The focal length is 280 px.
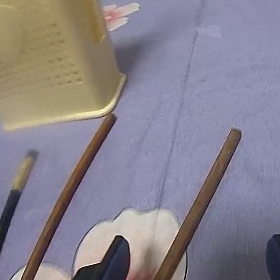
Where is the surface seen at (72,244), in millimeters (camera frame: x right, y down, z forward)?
(-43, 61, 158)

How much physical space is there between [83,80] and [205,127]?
100 millimetres

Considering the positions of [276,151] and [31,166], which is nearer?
[276,151]

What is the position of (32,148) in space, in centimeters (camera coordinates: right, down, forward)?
(-9.5, 0.6, 23.6)

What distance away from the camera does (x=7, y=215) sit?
0.187 m

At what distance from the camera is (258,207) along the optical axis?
0.139 m

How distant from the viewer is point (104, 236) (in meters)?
0.156

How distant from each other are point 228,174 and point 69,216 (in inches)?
4.07

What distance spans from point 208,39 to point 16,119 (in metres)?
0.212

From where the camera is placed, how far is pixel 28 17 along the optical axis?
0.177m

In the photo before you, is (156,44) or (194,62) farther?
(156,44)

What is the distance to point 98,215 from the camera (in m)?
0.168

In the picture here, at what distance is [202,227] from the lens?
0.142 metres

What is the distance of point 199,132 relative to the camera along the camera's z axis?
0.626 ft

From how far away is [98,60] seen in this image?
0.220 meters

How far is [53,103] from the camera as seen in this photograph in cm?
23.8

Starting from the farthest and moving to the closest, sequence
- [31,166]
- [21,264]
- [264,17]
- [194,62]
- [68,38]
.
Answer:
[264,17] > [194,62] > [31,166] > [68,38] > [21,264]

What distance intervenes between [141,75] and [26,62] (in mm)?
108

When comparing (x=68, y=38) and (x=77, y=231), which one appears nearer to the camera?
(x=77, y=231)

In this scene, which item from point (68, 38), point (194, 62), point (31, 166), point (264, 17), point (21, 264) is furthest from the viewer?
point (264, 17)

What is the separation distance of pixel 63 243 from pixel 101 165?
60 mm

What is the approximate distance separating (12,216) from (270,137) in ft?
0.624

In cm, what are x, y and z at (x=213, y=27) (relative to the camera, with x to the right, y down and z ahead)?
(7.9, -13.1, 30.1)
